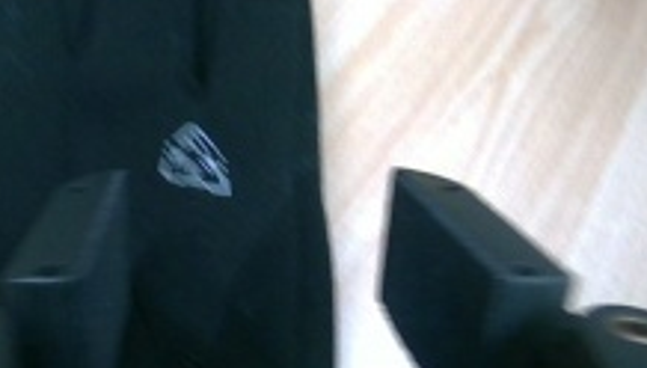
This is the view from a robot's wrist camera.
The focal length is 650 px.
Q: Range to the black glove located at (x=72, y=114)? Reply in plain English.
A: 5.7 in.
Q: Of pixel (x=455, y=227) and pixel (x=592, y=238), which lies nearer to the camera? Reply in plain English.
A: It's pixel (x=455, y=227).
Q: which is nearer, pixel (x=449, y=111) or pixel (x=514, y=319)
Reply in plain English.
A: It looks like pixel (x=514, y=319) is nearer.
Q: Report the depth value at pixel (x=583, y=256). Reply in plain English.
A: 7.2 in from the camera.
Q: Which of these two is further from the camera: pixel (x=642, y=120), pixel (x=135, y=81)? Reply in plain English.
A: That's pixel (x=642, y=120).
Q: What's the 3D distance the black glove located at (x=72, y=114) to pixel (x=449, y=111)? Reply in plain English.
A: Close to 4.1 in.
Q: Pixel (x=455, y=227) is how far from pixel (x=514, y=319)? Reply in plain English.
A: About 0.6 in apart.
